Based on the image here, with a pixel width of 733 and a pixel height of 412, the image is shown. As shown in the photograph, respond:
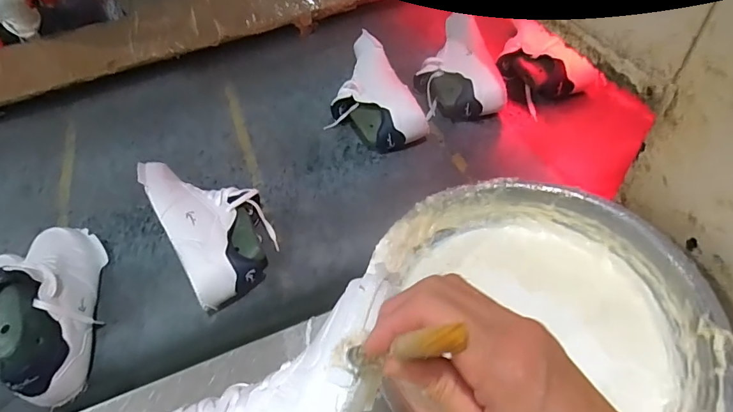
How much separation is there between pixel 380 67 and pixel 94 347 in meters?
0.629

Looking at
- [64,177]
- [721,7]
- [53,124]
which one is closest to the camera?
[721,7]

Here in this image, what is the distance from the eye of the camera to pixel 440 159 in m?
0.738

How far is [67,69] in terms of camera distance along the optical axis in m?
0.948

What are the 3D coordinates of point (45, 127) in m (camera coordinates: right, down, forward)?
(-0.668, -0.164, 0.913)

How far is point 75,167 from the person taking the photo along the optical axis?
32.55 inches

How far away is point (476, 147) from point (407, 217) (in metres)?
0.294

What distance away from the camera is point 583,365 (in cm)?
45.2

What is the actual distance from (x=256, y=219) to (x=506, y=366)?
1.794 feet

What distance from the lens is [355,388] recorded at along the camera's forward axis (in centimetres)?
26.7

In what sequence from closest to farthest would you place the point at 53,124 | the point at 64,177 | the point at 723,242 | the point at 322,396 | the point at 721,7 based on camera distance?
the point at 322,396
the point at 721,7
the point at 723,242
the point at 64,177
the point at 53,124

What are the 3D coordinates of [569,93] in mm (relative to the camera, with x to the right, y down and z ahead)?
(362, -201, 782)

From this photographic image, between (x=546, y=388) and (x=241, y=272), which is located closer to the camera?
(x=546, y=388)

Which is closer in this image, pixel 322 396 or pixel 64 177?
pixel 322 396

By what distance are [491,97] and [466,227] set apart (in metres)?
0.310

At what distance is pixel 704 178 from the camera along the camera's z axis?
432mm

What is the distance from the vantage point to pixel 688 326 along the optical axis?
0.427 metres

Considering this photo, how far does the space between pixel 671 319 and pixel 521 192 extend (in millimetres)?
200

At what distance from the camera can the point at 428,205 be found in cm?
52.4

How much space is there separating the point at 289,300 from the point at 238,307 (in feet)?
0.234

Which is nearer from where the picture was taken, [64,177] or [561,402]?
[561,402]

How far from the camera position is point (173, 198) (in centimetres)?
63.1

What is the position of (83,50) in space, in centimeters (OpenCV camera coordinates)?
(-63.6, -35.2, 98.8)
